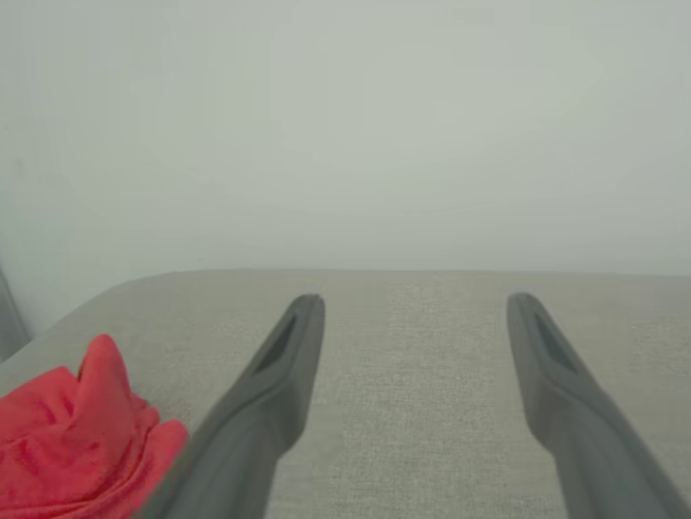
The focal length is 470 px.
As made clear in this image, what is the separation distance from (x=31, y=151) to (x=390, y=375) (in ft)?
2.171

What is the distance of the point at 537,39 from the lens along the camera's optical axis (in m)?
0.534

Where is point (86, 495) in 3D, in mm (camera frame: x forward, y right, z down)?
(238, -124, 114)

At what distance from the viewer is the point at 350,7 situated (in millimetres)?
566

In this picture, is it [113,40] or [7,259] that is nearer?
[113,40]

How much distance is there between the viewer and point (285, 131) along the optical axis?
64.1 centimetres

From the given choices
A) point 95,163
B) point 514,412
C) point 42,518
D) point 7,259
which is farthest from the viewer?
point 7,259

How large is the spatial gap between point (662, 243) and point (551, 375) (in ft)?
2.189

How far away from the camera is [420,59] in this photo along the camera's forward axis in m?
0.571

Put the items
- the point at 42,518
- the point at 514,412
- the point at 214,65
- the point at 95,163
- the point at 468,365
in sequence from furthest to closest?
the point at 95,163, the point at 214,65, the point at 468,365, the point at 514,412, the point at 42,518

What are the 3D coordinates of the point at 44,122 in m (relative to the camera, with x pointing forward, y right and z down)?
(0.707, -0.410, -0.188)

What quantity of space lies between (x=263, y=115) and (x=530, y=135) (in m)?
0.350

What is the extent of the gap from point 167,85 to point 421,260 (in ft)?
1.337

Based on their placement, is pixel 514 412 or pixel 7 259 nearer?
pixel 514 412

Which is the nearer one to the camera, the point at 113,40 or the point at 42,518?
the point at 42,518

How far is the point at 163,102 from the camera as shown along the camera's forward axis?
0.660 metres

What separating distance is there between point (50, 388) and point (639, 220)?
65.8 cm

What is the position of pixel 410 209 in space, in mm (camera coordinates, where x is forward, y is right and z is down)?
(647, 90, -70)

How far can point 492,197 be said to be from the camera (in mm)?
616

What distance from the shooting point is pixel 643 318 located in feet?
1.195

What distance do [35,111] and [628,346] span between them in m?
0.788

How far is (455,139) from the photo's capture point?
59.8cm

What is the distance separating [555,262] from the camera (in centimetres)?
62.8
